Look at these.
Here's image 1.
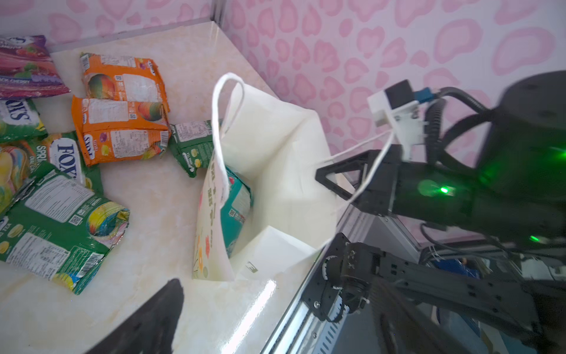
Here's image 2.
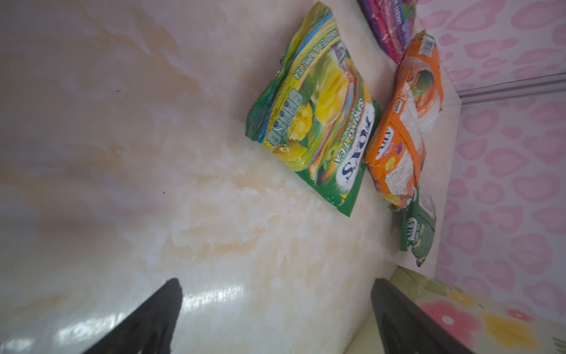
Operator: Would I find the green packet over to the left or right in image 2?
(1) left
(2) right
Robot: (2) right
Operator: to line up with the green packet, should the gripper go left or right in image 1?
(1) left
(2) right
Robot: (1) left
